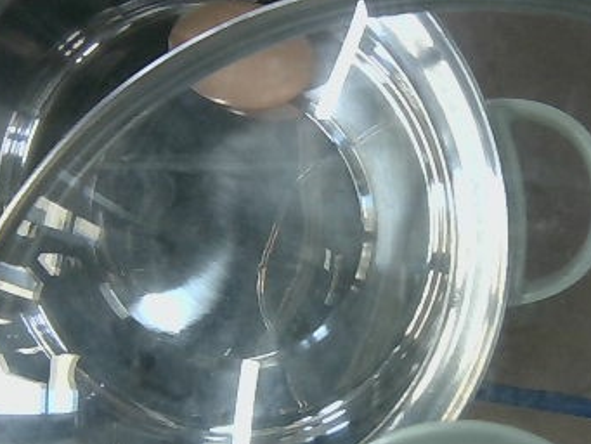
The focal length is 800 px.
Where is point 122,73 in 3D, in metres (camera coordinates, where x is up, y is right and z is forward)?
(0.063, -0.074, 0.365)

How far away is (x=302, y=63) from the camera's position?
0.22 meters

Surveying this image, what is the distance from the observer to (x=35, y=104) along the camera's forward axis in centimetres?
35.8

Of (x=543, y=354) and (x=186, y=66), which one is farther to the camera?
(x=543, y=354)

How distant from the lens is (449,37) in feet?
0.73

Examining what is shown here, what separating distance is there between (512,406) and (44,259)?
10.31 inches

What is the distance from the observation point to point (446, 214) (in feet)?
0.90

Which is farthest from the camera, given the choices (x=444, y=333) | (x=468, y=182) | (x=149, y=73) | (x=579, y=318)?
(x=579, y=318)

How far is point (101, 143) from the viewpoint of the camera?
0.21 metres

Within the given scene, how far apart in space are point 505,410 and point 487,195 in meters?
0.17

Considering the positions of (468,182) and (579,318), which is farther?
(579,318)

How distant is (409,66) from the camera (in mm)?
233

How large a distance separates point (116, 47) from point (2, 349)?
178 mm

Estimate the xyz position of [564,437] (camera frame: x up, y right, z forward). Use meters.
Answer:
(-0.110, 0.136, 0.389)

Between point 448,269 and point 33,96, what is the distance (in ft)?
0.62

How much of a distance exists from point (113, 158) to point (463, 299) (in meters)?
0.14

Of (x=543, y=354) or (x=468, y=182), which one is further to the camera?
(x=543, y=354)

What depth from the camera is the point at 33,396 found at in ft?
0.73

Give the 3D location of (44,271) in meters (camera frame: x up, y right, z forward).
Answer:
(-0.013, -0.064, 0.218)

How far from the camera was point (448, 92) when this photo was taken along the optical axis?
24.0cm

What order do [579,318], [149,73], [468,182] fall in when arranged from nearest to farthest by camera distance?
[149,73] < [468,182] < [579,318]

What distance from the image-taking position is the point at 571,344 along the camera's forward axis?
387 millimetres
